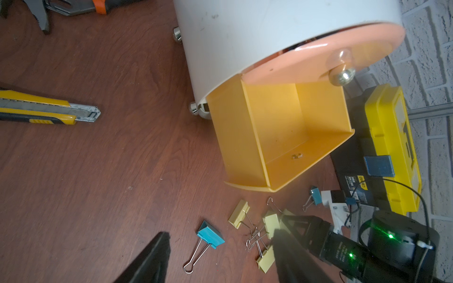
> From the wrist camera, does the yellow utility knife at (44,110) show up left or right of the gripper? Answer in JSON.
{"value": "left"}
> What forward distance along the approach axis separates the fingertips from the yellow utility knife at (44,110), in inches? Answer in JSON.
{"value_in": 5}
